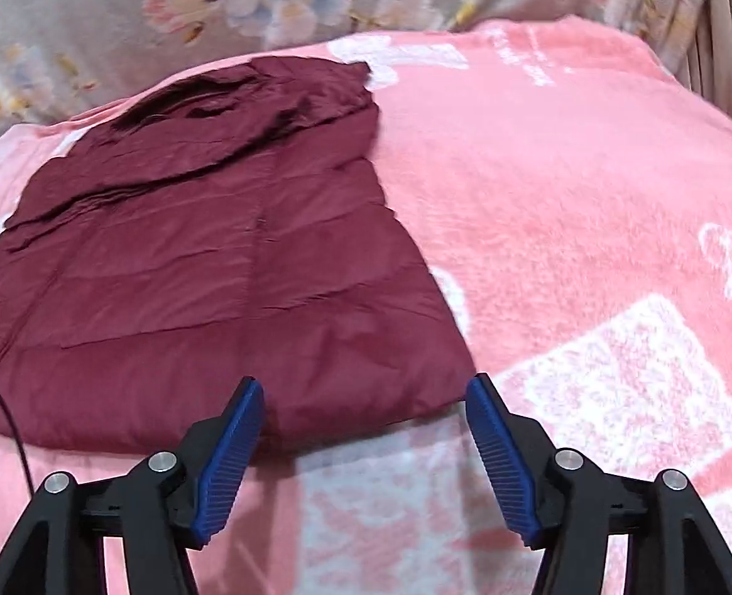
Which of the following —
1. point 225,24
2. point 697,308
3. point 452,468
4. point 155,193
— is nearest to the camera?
point 452,468

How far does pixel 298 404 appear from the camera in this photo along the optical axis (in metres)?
0.132

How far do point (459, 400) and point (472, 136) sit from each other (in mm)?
256

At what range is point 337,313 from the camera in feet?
0.526

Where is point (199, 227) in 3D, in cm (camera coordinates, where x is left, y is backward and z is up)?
(10.9, -23.7, 4.5)

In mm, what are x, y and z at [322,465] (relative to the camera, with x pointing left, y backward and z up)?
(17, -140, -64)

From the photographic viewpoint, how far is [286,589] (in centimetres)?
10.6

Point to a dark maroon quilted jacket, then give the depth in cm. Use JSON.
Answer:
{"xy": [200, 267], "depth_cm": 20.7}

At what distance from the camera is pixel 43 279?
0.229 m

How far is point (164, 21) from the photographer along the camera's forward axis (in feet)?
1.653

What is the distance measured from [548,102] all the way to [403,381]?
1.244 feet

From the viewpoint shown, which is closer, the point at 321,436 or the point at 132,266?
the point at 321,436

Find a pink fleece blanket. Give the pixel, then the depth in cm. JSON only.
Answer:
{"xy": [583, 191], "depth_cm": 23.5}

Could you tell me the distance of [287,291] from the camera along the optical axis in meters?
0.180

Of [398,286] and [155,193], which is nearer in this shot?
[398,286]

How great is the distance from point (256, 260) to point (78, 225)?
21.7 cm

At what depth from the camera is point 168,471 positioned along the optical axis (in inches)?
2.77

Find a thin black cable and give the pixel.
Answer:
(4,406)

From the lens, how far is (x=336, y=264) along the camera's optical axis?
18.7 centimetres
